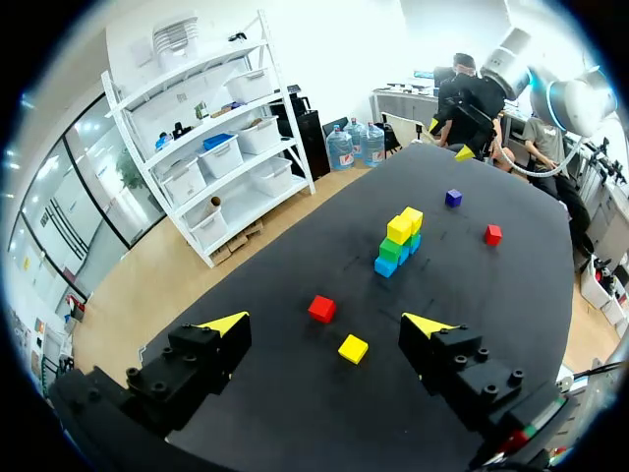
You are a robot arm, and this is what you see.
estimated 3D distance, the small loose red cube at (321, 308) to pixel (288, 368) - 11.1 centimeters
viewer distance to pixel (371, 198) - 51.5 centimeters
closer to viewer the small loose red cube at (321, 308) vs the small loose yellow cube at (353, 348) - the small loose yellow cube
pixel (406, 99) depth estimate - 229.2 centimeters
pixel (298, 224) depth estimate - 49.4 centimeters
est. distance pixel (237, 206) to the small loose yellow cube at (353, 348) - 169.3 centimeters
deeper object, pixel (237, 206) vs pixel (406, 237) - pixel (237, 206)
pixel (175, 315) to pixel (288, 368) depth separation - 94.4 centimeters
